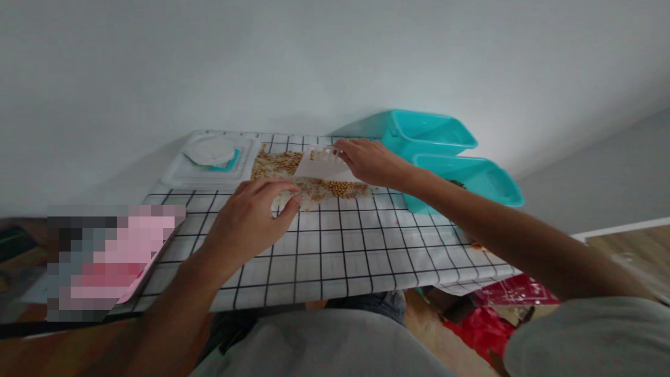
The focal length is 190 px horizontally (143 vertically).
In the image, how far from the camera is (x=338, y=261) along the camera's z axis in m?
0.322

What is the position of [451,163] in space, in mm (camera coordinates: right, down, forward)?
(266, -76, 424)

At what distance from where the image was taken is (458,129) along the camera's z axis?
43.5 cm

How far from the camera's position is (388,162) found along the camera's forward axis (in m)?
0.252

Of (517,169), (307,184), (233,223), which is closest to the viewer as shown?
(233,223)

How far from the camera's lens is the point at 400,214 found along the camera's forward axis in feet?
1.276

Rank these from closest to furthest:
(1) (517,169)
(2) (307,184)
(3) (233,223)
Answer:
(3) (233,223), (2) (307,184), (1) (517,169)

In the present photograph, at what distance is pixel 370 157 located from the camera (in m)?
0.259

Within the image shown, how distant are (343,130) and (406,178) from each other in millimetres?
334

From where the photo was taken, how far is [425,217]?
389 millimetres

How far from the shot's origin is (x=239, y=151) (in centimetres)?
43.4

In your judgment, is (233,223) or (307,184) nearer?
(233,223)

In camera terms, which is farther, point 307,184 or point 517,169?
point 517,169

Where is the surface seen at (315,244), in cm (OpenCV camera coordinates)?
(-3.2, 12.2, 33.6)

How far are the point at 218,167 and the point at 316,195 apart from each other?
0.211 m

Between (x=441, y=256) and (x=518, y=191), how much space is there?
8.20 inches

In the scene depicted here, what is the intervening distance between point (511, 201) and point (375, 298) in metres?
0.396

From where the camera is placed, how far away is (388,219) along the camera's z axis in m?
0.380

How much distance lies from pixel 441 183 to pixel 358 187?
0.198 m

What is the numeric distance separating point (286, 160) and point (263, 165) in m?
0.048

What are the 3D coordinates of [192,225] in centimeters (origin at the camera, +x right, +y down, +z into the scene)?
(-22.7, 7.8, 33.1)

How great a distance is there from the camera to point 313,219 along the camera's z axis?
14.34 inches

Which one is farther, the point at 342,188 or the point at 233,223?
the point at 342,188
